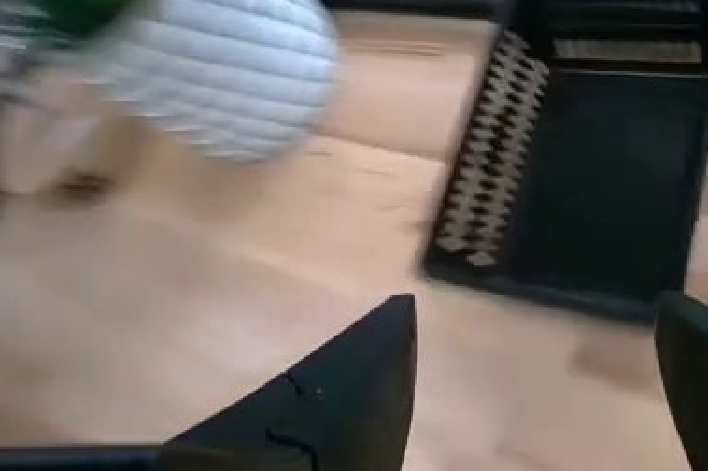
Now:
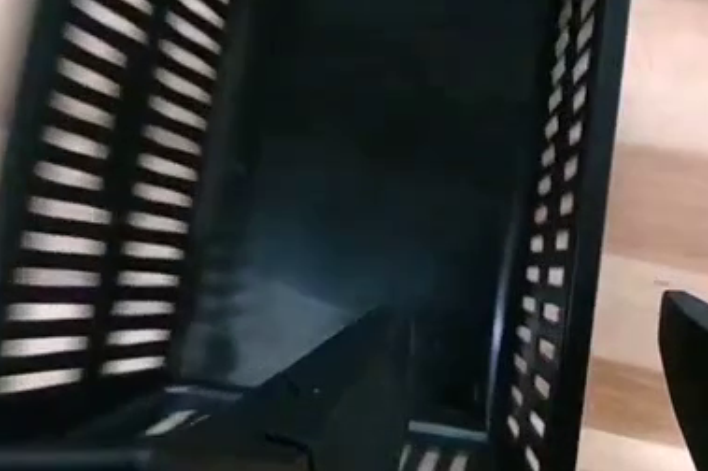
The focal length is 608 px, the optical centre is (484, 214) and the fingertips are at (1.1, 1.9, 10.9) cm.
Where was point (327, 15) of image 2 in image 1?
[588, 107]
